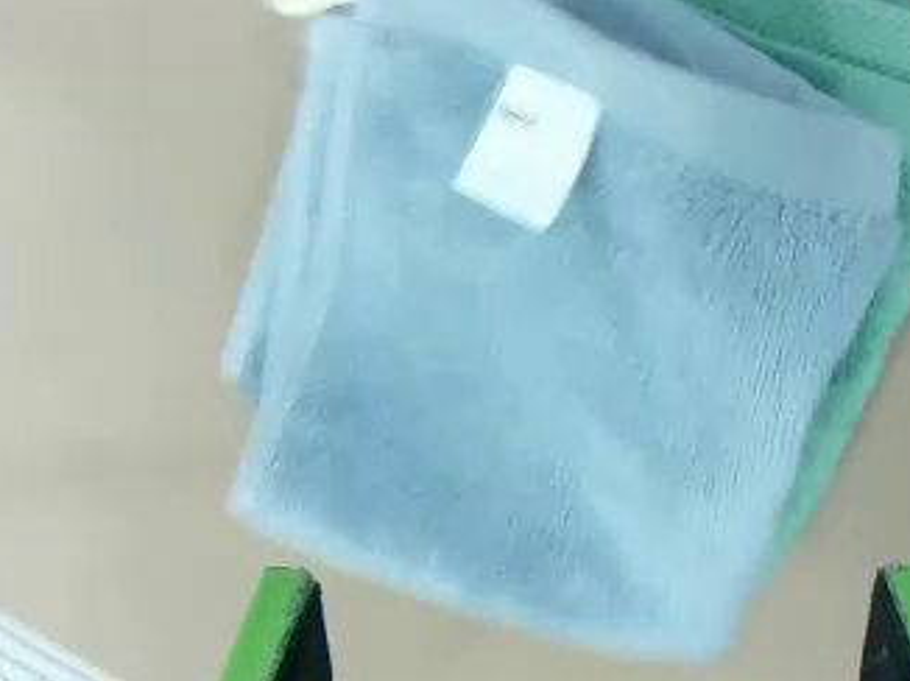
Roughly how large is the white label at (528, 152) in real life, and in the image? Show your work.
Actual size: about 3.8 cm
Endpoints: (499, 214), (563, 81)
Size in pixels = sqrt((563 - 499)^2 + (214 - 81)^2) = 148 px
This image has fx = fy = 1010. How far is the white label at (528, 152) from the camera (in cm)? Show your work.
Depth = focal length * actual size / size in pixels = 1010 * 3.8 / 148 = 25.9 cm
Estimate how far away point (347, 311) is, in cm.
28.2
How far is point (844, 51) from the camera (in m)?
0.242
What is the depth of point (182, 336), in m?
0.355
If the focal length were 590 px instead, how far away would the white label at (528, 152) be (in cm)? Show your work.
Depth = focal length * actual size / size in pixels = 590 * 3.8 / 148 = 15.1 cm
